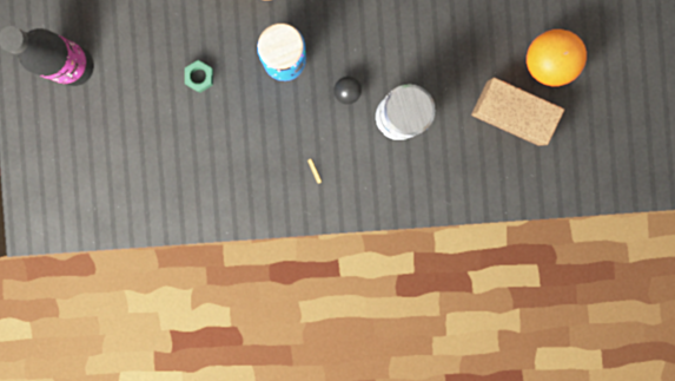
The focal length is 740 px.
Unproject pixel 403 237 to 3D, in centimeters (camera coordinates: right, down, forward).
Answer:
(14.9, 10.7, 172.4)

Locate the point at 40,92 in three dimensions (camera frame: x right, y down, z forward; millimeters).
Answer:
(-442, -146, 1069)

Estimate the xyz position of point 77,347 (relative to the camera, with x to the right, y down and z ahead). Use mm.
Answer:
(-613, 370, 1711)

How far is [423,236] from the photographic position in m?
1.726

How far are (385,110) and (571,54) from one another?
267mm

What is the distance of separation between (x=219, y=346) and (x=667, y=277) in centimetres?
102.1

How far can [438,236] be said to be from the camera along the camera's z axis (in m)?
1.727

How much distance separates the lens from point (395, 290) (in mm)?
1727

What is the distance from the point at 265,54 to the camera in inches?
37.38

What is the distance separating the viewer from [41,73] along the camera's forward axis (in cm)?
93.2

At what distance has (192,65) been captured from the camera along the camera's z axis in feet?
3.459

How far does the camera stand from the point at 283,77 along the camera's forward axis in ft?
3.396

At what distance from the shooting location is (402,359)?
1.732 meters

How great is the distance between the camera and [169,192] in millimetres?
1079
